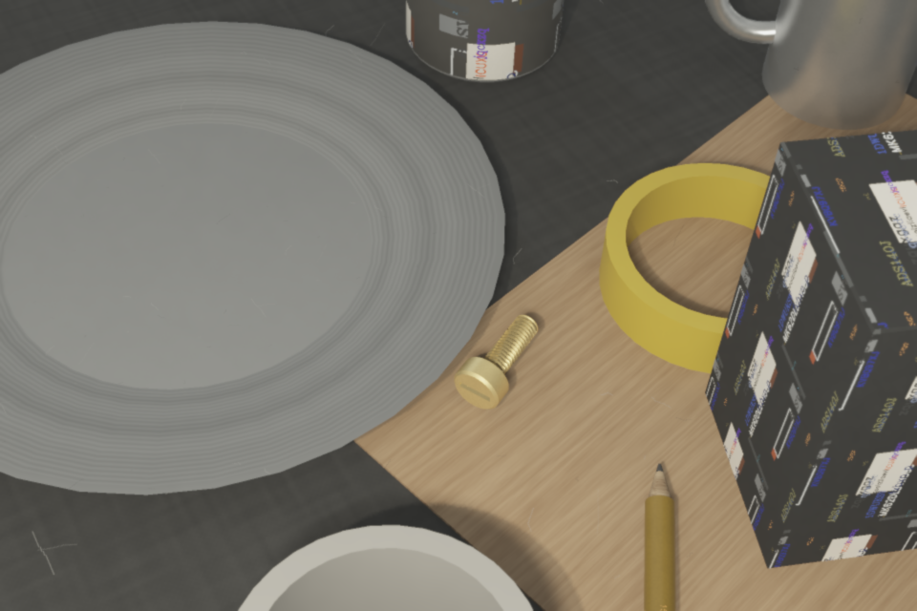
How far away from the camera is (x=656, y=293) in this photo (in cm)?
46.0

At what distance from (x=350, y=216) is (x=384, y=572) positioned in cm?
18.2

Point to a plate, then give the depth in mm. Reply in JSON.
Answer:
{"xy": [226, 253], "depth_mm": 495}

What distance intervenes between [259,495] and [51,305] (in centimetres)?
11.9

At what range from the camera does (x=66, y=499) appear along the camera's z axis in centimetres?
42.6

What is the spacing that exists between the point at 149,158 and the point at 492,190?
150mm

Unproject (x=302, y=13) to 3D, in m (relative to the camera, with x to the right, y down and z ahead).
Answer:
(-0.077, -0.144, 0.607)

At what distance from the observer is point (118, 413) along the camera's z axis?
0.437 metres

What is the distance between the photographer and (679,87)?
57.8 centimetres

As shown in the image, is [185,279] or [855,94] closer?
[185,279]

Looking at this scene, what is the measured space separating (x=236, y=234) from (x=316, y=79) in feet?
0.302

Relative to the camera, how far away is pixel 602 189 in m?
0.532

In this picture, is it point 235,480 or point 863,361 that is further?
point 235,480

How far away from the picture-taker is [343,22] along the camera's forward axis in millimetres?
603

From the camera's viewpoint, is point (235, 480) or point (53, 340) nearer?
point (235, 480)

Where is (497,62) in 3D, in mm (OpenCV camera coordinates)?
(18, -111, 562)

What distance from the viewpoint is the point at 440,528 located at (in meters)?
0.422

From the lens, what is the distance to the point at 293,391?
1.457ft
